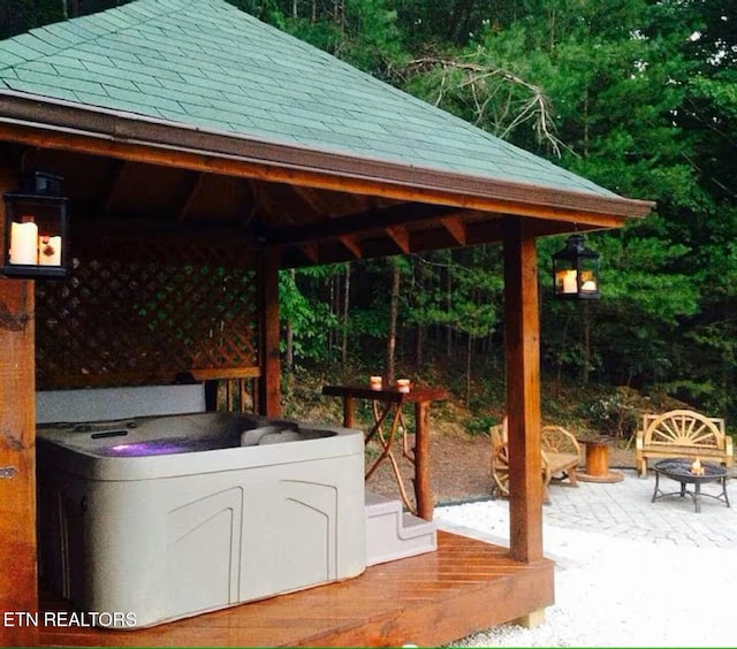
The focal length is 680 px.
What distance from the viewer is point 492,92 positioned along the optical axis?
855 centimetres

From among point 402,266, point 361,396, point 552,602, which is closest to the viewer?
point 552,602

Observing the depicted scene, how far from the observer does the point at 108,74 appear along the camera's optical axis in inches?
115

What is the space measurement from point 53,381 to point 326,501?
2159 millimetres

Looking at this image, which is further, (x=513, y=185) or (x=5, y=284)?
(x=513, y=185)

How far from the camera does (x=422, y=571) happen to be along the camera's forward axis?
145 inches

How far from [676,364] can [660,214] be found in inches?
99.5

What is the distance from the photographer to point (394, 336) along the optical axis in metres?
10.2

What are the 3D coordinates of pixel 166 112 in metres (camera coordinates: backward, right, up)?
(-2.68, -0.80, 0.84)

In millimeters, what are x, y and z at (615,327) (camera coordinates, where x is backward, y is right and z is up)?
(-11047, 4011, -47)

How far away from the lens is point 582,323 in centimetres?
1145

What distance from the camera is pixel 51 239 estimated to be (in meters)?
2.29

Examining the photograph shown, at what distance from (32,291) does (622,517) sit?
5481 mm

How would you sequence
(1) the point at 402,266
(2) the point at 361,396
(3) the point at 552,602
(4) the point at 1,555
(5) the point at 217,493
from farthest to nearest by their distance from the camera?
(1) the point at 402,266 → (2) the point at 361,396 → (3) the point at 552,602 → (5) the point at 217,493 → (4) the point at 1,555

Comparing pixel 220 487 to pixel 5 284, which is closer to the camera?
pixel 5 284

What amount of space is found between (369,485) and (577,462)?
7.38 feet

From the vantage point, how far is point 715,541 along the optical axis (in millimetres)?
5430

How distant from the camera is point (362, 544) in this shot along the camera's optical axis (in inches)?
143

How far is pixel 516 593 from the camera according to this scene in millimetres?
3654

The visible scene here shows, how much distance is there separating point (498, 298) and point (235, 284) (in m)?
6.72

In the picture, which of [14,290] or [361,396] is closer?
[14,290]

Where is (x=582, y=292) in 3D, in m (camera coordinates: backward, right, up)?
(-4.04, 1.27, 0.19)

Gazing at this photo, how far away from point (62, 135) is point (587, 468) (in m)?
6.96
